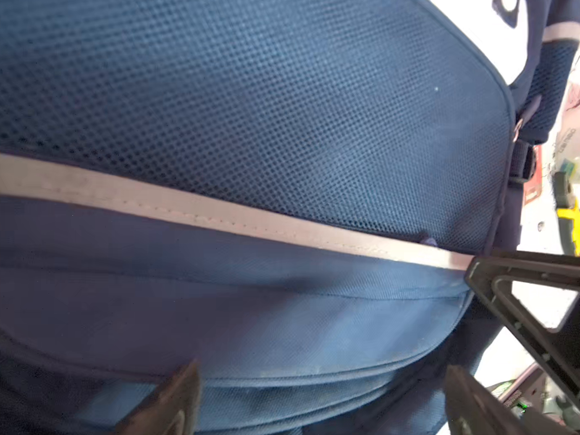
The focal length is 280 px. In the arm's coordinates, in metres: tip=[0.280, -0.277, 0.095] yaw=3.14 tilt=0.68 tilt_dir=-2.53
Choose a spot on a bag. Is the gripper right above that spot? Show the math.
Bag: at (229, 182)
Where the gripper would land: (291, 356)
Error right in the picture ≈ -0.023 m
Error up in the picture ≈ 0.062 m
Picture right, in the arm's axes = (cos(yaw), sin(yaw)) = (cos(3.14), sin(3.14)) = (-1.000, 0.002)
Picture up, in the arm's axes = (-sin(yaw), cos(yaw)) = (-0.002, -1.000)
Move = error right × picture right + error up × picture up = -0.023 × (-1.000, 0.002) + 0.062 × (-0.002, -1.000) = (0.023, -0.062) m
Target = tip + move = (0.280, -0.277) + (0.023, -0.062) = (0.303, -0.339) m
Distance to move = √(0.023² + (-0.062)²) = 0.066 m
Lined up (within 0.02 m)? 0.066 ≥ 0.02, so no
